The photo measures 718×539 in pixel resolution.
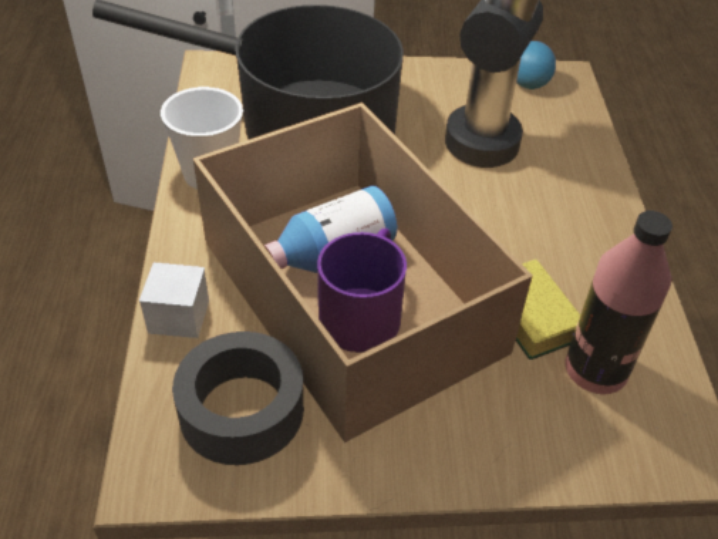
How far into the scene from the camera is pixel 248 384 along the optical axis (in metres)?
0.82

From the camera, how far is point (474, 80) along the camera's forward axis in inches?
39.08

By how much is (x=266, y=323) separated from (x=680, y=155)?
6.553ft

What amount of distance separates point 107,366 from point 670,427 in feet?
4.63

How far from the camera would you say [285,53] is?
1.11 metres

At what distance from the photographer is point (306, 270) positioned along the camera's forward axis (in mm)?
919

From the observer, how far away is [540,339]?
82.6 centimetres

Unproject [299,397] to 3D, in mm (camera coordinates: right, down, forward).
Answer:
(-53, 114, 755)

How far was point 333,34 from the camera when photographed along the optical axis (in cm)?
110.7

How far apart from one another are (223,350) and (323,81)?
503 mm

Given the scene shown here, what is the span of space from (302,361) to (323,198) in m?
0.26

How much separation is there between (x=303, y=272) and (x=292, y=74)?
349 millimetres

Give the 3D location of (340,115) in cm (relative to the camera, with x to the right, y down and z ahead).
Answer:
(-2.0, -16.8, 92.3)

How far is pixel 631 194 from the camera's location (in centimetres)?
102.7

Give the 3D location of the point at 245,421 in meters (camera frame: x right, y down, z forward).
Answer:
(-0.098, 0.132, 0.736)

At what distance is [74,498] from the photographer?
5.562ft

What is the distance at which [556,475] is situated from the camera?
2.487 feet
